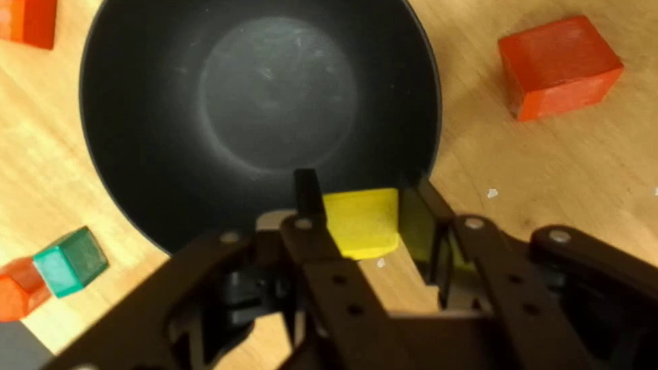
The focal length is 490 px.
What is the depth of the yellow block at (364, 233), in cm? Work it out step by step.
True size ≈ 2.3 cm
Edge pixels: (360, 191), (367, 259)
Apparent size = √((367 − 360)² + (259 − 191)²) = 68 px
Distance = focal length × true size ÷ apparent size = 490 × 2.3 ÷ 68 = 16.6 cm
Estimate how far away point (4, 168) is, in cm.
34.6
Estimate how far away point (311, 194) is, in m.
0.147
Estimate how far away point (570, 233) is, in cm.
12.1
